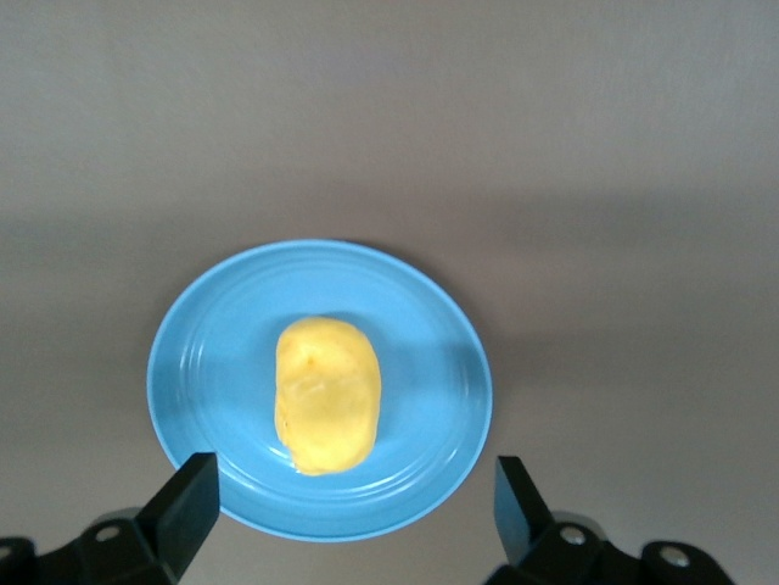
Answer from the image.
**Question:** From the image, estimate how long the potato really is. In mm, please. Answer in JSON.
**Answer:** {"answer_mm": 83}

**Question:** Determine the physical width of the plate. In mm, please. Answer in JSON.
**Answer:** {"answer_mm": 197}

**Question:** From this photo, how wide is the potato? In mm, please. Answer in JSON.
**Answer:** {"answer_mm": 55}

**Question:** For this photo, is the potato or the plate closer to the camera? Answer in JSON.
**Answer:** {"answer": "potato"}

